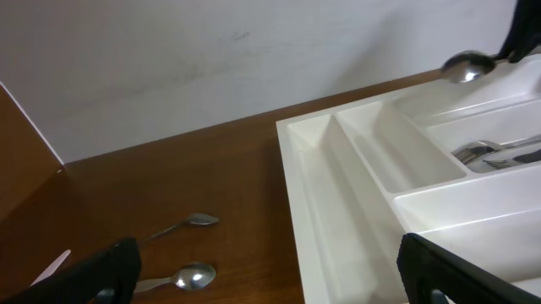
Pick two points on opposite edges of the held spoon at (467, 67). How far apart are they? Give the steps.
Physical span ~ 3.8 cm
Edges: (461, 53), (473, 80)
Span in the image = sqrt((473 - 461)**2 + (80 - 53)**2) = 30 px
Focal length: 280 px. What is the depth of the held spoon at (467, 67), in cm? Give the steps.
Distance from the camera = focal length * physical span / span in the image = 280 * 3.8 / 30 = 35.5 cm
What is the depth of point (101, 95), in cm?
57.0
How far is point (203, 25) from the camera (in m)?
0.52
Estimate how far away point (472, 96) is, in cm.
42.5
